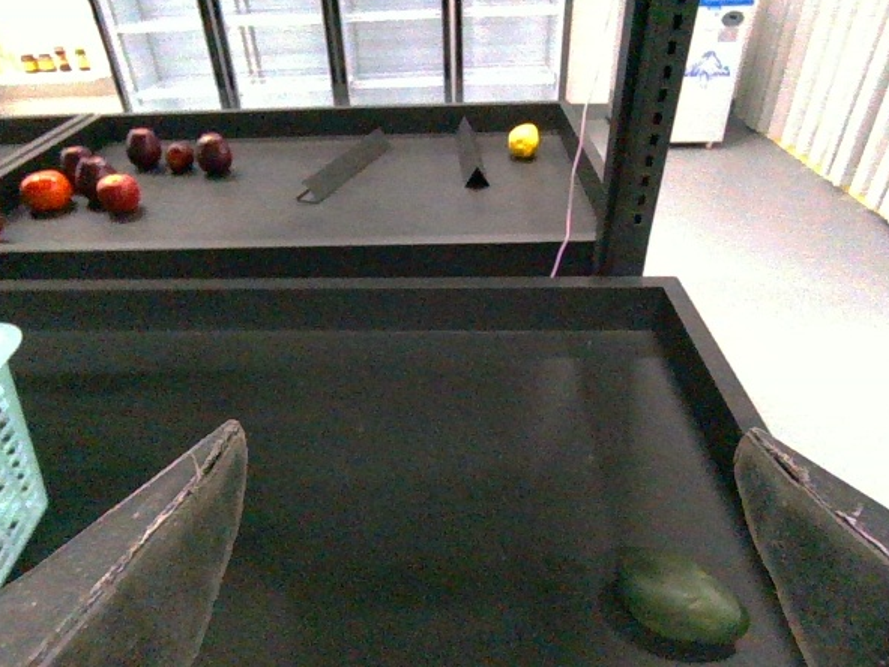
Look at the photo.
the green oval fruit near (684, 601) relative offset (hand frame) (centimeters) = right 17.2, down 33.9 and forward 20.1
